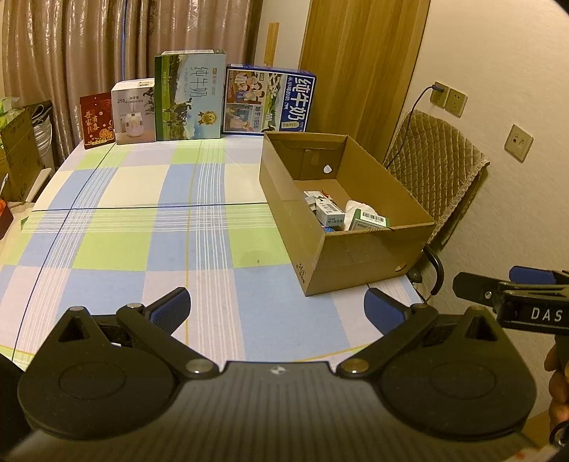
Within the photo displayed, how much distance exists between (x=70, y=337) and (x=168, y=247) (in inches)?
15.48

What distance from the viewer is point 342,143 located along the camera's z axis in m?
0.618

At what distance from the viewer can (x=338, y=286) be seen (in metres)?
0.408

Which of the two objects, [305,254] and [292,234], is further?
[292,234]

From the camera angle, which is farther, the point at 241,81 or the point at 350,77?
the point at 350,77

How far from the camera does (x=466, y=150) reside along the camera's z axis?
672 millimetres

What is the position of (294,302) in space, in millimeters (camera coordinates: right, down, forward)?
(24, 117, 391)

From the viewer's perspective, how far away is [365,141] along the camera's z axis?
3.524 feet

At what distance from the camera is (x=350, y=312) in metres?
0.387

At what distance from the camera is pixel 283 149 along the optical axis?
1.935ft

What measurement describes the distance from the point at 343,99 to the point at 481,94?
0.526 meters

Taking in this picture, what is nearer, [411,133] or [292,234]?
[292,234]

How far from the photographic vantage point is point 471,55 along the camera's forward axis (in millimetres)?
590

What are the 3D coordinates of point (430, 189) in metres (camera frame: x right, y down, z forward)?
(0.539, -0.126, 0.828)

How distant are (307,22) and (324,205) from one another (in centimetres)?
65.8

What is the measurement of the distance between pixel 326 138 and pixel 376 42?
1.862 feet

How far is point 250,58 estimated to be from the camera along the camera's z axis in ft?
4.625

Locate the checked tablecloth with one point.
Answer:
(149,249)
